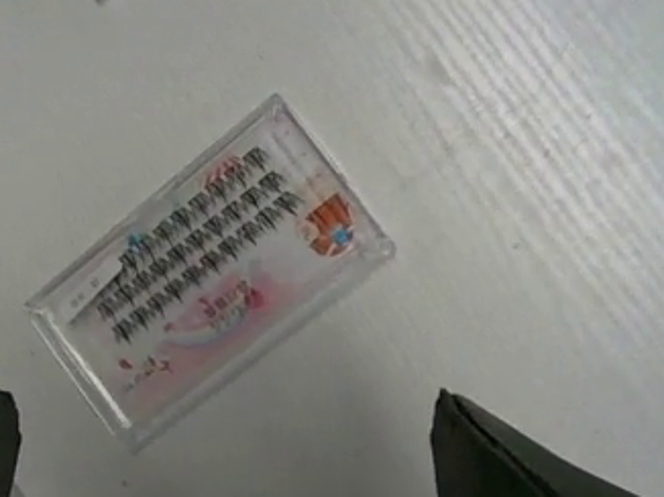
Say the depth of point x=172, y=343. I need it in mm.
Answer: Approximately 276 mm.
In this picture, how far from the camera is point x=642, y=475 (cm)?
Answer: Approximately 25.8 cm.
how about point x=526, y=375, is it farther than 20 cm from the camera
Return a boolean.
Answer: True
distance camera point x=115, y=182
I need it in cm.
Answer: Approximately 27.9 cm.
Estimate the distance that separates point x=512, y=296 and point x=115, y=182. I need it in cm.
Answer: Approximately 14.1 cm.
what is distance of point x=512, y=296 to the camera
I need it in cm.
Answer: Approximately 26.3 cm.
